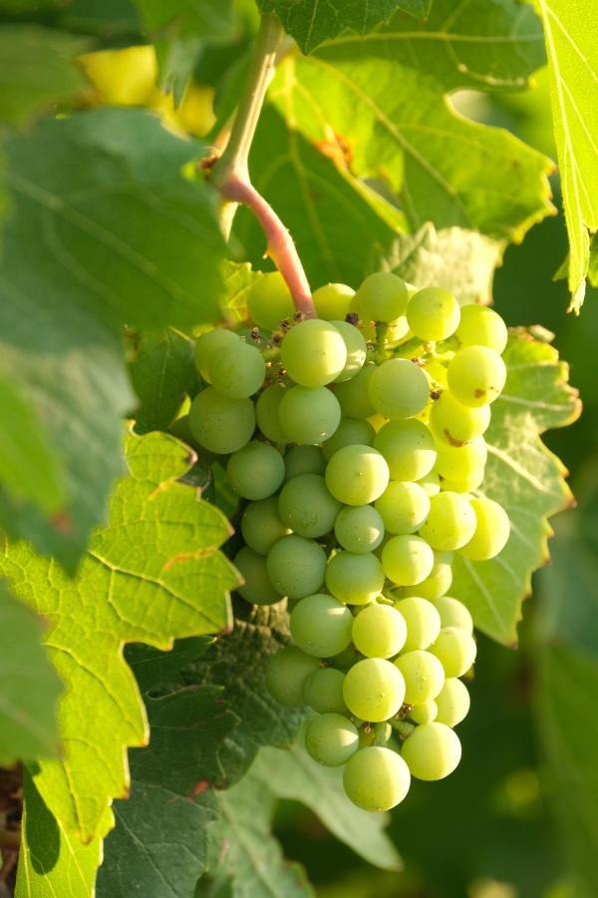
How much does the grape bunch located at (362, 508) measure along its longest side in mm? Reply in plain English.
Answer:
It's 129 mm long.
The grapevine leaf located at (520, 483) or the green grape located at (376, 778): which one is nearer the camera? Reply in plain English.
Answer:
The green grape, I think.
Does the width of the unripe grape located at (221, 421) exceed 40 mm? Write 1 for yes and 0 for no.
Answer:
0
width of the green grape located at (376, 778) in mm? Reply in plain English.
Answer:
Close to 16 mm.
